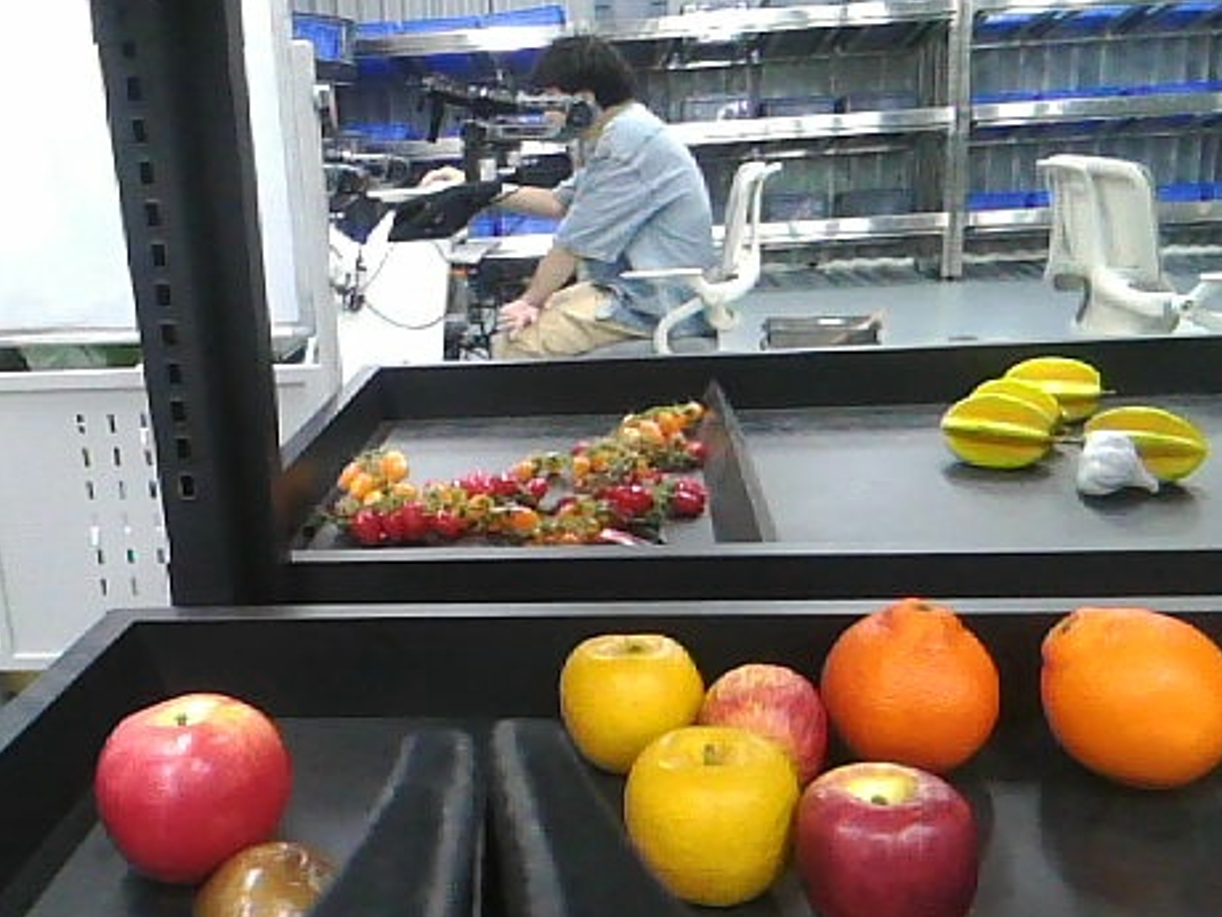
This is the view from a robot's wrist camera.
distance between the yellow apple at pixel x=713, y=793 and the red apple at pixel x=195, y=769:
9.7 inches
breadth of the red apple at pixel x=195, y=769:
3.5 inches
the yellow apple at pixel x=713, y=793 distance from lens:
24.0 inches
